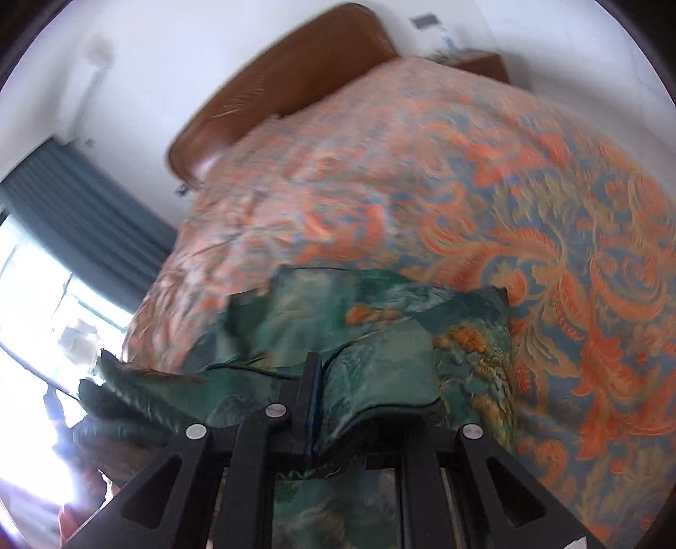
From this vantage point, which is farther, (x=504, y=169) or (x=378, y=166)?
(x=378, y=166)

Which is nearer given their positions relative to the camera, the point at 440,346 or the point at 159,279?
the point at 440,346

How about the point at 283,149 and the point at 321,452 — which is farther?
the point at 283,149

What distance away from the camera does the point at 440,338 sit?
0.545 feet

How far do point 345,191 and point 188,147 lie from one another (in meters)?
1.75

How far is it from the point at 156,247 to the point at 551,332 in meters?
2.64

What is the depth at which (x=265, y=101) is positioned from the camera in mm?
1246

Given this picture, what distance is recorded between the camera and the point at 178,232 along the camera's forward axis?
2.23m

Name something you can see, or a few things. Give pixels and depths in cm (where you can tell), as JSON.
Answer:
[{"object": "curtain", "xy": [84, 202]}, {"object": "wall", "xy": [168, 42]}, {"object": "headboard", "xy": [291, 80], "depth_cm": 115.1}]

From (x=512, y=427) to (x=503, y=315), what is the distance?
8.8 centimetres

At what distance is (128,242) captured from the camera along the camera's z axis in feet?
5.68

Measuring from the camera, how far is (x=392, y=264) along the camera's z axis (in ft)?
0.96

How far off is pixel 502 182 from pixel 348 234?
0.736 feet

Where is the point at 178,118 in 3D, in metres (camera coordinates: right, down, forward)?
(-1.146, -1.283, 1.341)

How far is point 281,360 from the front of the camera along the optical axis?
9.79 inches

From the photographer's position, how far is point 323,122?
90.2 centimetres

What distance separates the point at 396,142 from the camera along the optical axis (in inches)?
17.13

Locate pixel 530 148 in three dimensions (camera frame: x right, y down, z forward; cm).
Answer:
(24.9, -18.5, 22.2)
